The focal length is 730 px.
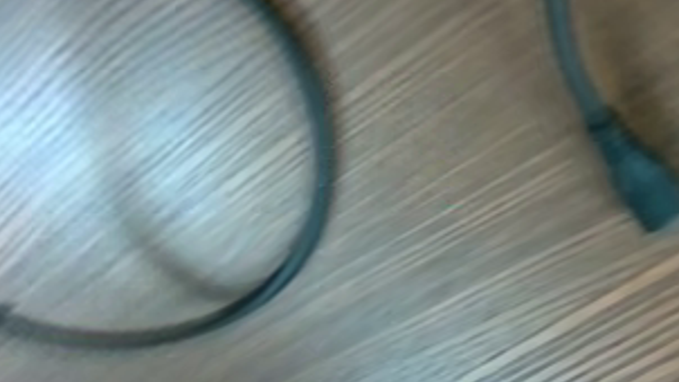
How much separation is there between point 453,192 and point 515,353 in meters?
0.059

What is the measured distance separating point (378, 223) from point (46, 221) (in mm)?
111

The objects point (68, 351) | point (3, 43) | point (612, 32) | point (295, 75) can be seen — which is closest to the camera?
point (612, 32)

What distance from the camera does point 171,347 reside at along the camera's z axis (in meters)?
0.262

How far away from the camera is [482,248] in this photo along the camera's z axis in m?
0.215

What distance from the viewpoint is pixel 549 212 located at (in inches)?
8.06

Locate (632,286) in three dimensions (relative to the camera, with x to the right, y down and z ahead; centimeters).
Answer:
(8.8, 2.9, 20.7)

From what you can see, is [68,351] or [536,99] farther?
[68,351]

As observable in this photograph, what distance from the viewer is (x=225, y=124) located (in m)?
0.221

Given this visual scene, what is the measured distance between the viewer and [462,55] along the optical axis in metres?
0.193

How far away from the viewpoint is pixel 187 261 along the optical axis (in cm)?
24.5

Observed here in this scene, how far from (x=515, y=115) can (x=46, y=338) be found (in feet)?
0.604

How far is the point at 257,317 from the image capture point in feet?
0.812

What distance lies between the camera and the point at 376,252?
225 millimetres

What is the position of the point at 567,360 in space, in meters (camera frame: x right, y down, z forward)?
(0.073, 0.054, 0.223)

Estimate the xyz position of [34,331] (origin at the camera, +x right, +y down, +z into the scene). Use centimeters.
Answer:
(-10.4, 4.9, 27.5)

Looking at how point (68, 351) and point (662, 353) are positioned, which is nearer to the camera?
point (662, 353)

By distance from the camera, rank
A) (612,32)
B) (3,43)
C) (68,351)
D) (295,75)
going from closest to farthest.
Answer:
(612,32), (295,75), (3,43), (68,351)

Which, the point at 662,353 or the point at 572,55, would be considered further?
the point at 662,353

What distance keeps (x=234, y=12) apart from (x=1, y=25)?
0.072 m

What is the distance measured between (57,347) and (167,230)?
70mm

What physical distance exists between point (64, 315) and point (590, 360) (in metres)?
0.178

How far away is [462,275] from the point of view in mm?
221
